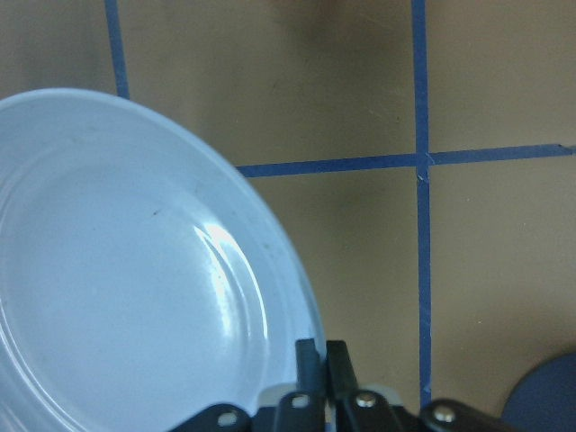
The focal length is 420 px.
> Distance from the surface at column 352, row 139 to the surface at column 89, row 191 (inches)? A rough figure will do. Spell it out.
Eight inches.
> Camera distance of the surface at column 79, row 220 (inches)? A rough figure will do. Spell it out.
Seven inches.
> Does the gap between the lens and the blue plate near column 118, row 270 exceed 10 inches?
Nope.
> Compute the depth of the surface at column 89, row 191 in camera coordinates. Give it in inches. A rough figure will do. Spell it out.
Seven inches.
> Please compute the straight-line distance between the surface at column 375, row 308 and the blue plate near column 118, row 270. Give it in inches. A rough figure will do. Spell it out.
Nine inches.
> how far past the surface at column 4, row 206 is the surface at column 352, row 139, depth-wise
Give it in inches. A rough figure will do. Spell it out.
Six inches.
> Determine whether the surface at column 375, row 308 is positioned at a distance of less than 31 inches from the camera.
Yep.
